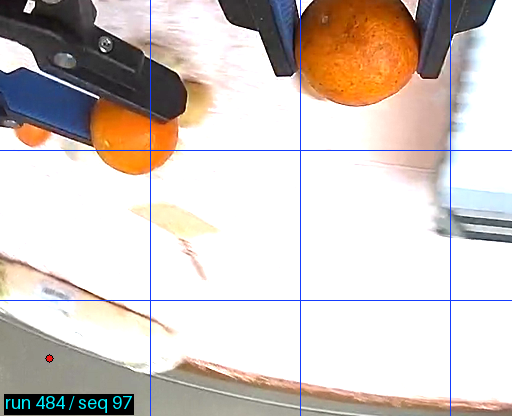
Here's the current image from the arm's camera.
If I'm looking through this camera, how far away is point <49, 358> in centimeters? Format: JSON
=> {"value_cm": 82.0}
